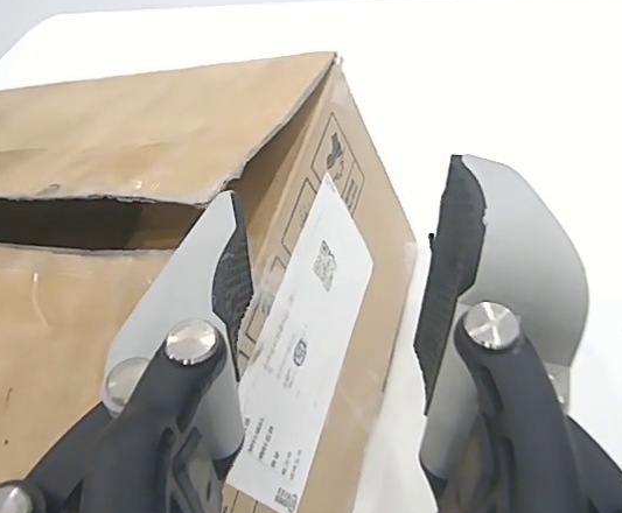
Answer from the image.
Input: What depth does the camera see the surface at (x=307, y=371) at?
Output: It's 237 millimetres away.
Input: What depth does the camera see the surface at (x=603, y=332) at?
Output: It's 298 millimetres away.
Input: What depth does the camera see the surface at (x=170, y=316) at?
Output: It's 98 millimetres away.
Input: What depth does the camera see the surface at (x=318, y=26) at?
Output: It's 558 millimetres away.
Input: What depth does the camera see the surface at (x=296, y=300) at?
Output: It's 225 millimetres away.
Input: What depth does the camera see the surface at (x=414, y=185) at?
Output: It's 402 millimetres away.
